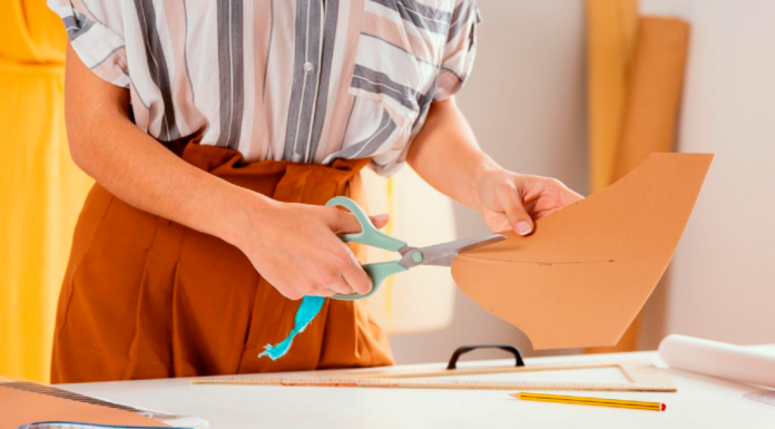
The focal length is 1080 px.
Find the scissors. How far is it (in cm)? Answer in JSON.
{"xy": [401, 247], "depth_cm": 120.4}
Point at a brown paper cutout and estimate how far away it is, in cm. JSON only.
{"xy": [588, 256], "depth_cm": 117.2}
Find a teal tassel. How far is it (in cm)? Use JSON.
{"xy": [297, 328], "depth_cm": 121.7}
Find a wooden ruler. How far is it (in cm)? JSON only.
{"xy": [432, 382], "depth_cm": 129.9}
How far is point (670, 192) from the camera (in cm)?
112.8
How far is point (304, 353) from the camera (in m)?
1.406
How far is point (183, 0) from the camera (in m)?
1.311
